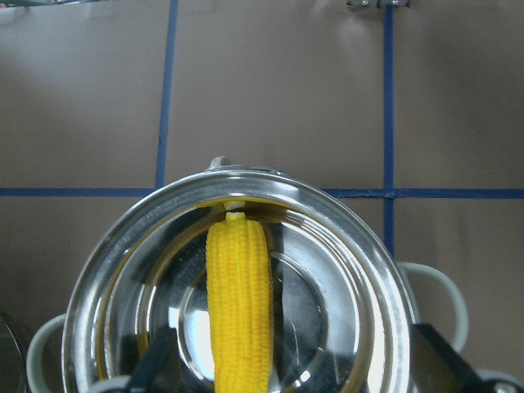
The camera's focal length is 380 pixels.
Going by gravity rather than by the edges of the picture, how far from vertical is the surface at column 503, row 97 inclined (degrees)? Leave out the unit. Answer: 90
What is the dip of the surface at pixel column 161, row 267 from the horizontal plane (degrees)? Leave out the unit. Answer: 68
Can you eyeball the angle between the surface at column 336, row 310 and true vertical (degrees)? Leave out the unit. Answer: 54
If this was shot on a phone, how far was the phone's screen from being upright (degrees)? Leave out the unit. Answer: 79
